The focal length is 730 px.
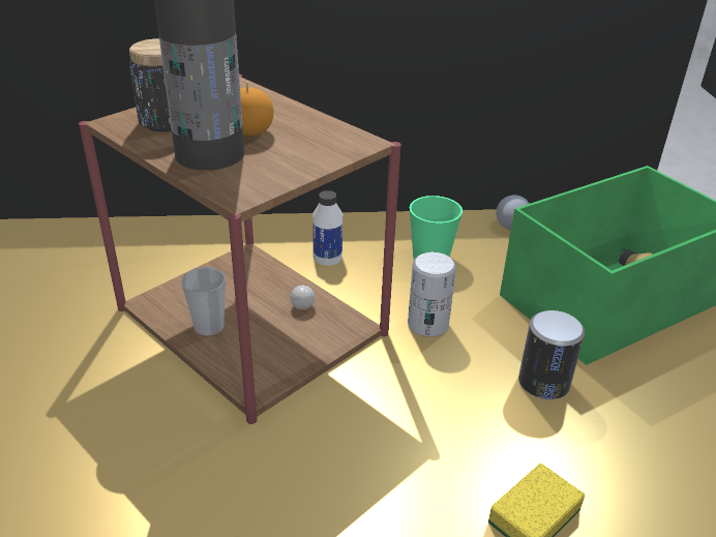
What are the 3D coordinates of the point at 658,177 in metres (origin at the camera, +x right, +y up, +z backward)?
(0.512, 0.155, -1.263)

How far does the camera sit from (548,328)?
1008 mm

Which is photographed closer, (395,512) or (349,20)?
(395,512)

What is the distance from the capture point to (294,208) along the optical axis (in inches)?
62.59

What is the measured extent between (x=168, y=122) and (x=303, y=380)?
1.328 ft

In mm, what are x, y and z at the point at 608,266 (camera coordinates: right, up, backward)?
(449, 4, -1323)

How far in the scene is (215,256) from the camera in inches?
52.09

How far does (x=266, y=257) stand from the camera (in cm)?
130.4

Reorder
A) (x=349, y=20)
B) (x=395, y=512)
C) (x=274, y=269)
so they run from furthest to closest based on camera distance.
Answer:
(x=349, y=20) > (x=274, y=269) > (x=395, y=512)

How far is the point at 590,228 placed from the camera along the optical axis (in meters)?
1.280

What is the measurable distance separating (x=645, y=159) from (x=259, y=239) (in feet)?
2.787

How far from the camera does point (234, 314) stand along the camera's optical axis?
3.839 ft

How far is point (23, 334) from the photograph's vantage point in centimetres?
113.3

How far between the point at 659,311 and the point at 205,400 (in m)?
0.704

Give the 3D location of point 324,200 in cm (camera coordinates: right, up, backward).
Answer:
(-5.7, 11.6, -124.4)

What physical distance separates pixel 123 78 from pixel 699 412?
1145 millimetres

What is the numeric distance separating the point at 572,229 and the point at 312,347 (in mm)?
493

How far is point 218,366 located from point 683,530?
2.111ft

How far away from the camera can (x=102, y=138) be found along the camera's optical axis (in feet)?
3.210

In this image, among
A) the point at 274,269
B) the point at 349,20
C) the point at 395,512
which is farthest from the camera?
the point at 349,20

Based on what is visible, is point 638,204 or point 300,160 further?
point 638,204

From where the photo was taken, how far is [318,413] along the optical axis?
101.5 cm

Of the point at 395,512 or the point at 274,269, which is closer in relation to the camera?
the point at 395,512
